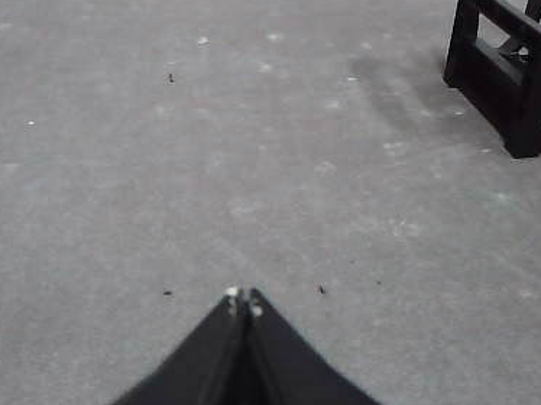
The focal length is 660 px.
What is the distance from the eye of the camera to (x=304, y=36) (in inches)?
22.62

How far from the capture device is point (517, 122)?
0.41 meters

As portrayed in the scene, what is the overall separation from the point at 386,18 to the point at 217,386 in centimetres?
57.3

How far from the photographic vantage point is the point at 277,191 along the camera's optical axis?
37.4 cm

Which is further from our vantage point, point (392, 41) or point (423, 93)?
point (392, 41)

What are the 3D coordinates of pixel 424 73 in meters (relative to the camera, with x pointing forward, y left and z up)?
(0.514, -0.120, 0.101)

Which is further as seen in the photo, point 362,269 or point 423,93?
point 423,93

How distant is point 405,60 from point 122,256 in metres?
0.32

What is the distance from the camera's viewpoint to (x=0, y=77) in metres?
0.49

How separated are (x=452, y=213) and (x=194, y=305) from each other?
15.3 cm

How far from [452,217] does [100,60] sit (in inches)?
12.27

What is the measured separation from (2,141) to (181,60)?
0.17m

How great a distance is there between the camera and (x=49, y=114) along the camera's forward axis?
44.1cm

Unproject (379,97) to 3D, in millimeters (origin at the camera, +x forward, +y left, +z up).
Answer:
(478, -79, 76)

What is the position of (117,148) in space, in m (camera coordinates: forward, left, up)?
(0.409, 0.096, 0.034)

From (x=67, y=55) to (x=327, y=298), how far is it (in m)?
0.34

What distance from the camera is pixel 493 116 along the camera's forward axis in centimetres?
44.3

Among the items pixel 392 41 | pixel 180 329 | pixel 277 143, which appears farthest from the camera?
pixel 392 41

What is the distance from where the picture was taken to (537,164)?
40.6 cm

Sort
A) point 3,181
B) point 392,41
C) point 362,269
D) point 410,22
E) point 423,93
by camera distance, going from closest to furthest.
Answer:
point 362,269 < point 3,181 < point 423,93 < point 392,41 < point 410,22

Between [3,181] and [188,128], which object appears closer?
[3,181]

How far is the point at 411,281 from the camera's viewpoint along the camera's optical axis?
1.035 feet

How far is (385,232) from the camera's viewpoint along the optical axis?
346mm
